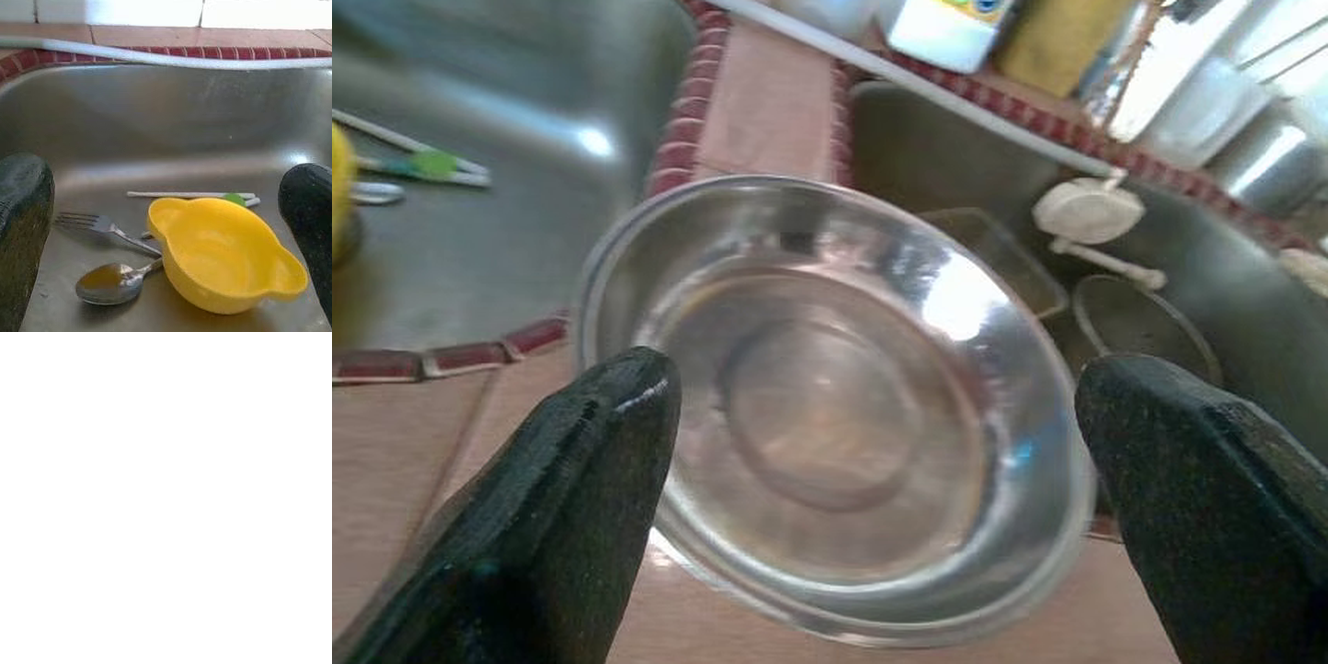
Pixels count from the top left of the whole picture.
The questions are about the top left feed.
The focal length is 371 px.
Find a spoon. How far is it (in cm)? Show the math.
Location: (110, 281)
Edge pixels: (117, 263), (121, 303)
Apparent span = sqrt((121 - 117)**2 + (303 - 263)**2) = 40 px
Physical span ~ 3.5 cm
Depth = focal length * physical span / apparent span = 371 * 3.5 / 40 = 32.5 cm
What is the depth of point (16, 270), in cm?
7.4
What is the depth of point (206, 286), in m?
0.29
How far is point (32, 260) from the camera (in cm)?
8.3
